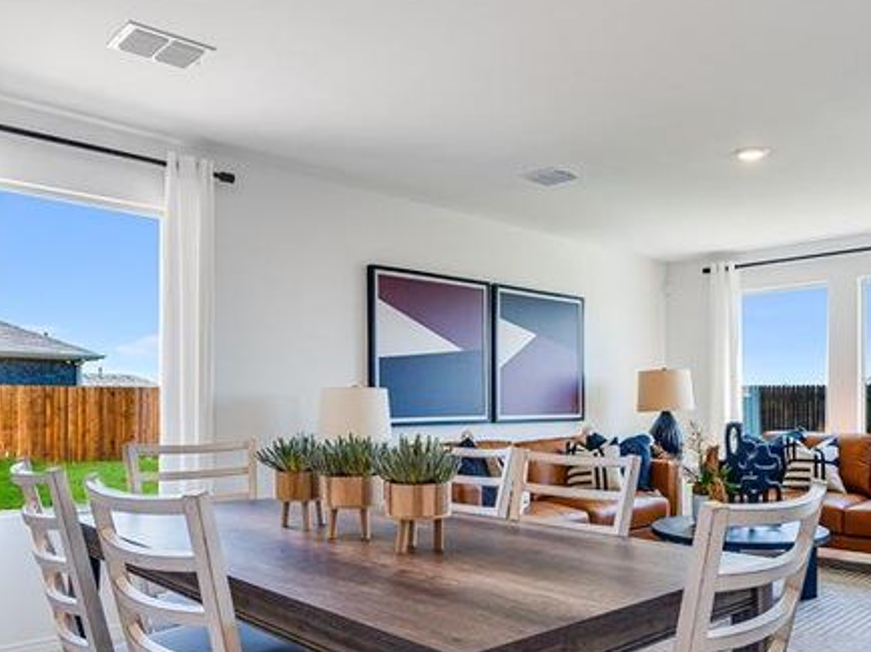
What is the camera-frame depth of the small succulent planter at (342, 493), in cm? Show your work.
Edges: (336, 436), (334, 538)
True size across the line of sight ~ 24.9 cm
Size in pixels = sqrt((336 - 334)**2 + (538 - 436)**2) = 102 px
Focal length ~ 780 px
Depth = focal length * true size / size in pixels = 780 * 24.9 / 102 = 190.4 cm
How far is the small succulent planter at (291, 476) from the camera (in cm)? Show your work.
Edges: (301, 433), (306, 531)
True size across the line of sight ~ 26.1 cm
Size in pixels = sqrt((306 - 301)**2 + (531 - 433)**2) = 98 px
Depth = focal length * true size / size in pixels = 780 * 26.1 / 98 = 207.7 cm
